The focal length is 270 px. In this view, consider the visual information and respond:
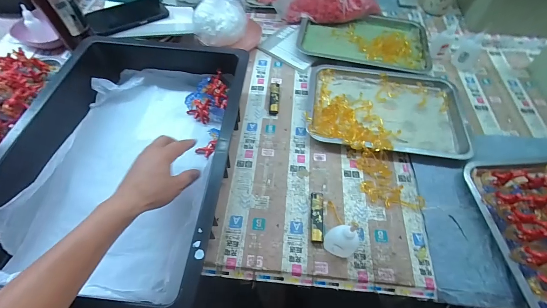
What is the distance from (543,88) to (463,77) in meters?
0.175

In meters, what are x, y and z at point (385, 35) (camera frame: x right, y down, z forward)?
(0.277, -0.293, 0.668)

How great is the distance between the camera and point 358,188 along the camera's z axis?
46.5cm

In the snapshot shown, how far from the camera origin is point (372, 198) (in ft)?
1.500

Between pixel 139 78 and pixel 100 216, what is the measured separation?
35.0 cm

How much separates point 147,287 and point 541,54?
3.036 ft

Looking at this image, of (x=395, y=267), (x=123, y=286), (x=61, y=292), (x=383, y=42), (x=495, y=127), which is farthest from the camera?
(x=383, y=42)

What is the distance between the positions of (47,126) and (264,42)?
468 mm

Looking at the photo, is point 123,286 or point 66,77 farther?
point 66,77

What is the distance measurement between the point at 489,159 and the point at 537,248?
0.151m

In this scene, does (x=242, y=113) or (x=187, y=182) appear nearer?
(x=187, y=182)

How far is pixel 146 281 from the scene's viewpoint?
367 mm

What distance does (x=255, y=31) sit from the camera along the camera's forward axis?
64.7 centimetres

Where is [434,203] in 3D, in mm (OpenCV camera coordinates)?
(268, 83, 451)

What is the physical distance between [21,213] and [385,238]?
0.542 meters

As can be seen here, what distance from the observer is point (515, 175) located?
0.438 metres

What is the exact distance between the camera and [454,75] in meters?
0.635

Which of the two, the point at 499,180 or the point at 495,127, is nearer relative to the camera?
the point at 499,180

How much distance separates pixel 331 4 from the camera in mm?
683

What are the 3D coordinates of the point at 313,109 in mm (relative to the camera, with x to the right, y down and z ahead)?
(79, -88, 532)

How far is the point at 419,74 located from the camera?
60.8 centimetres

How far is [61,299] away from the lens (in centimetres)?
25.3

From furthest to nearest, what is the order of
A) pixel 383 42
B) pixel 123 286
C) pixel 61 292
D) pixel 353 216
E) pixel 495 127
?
1. pixel 383 42
2. pixel 495 127
3. pixel 353 216
4. pixel 123 286
5. pixel 61 292
